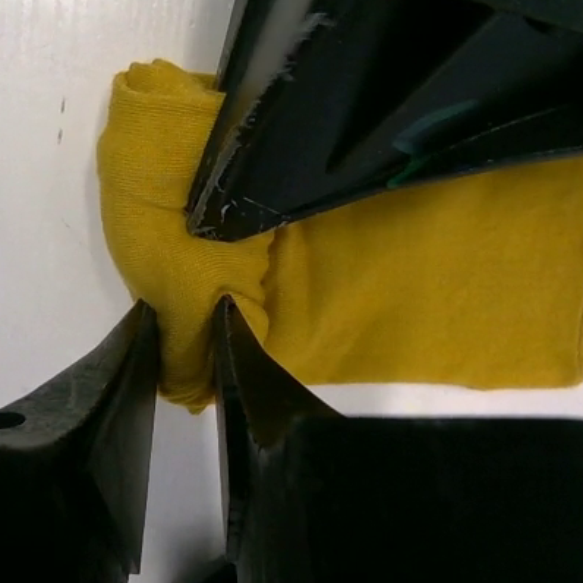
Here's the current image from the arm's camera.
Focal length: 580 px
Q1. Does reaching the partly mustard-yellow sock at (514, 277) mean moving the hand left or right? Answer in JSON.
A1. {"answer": "right"}

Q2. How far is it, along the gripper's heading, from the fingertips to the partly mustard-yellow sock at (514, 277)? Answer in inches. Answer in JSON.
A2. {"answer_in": 0.7}

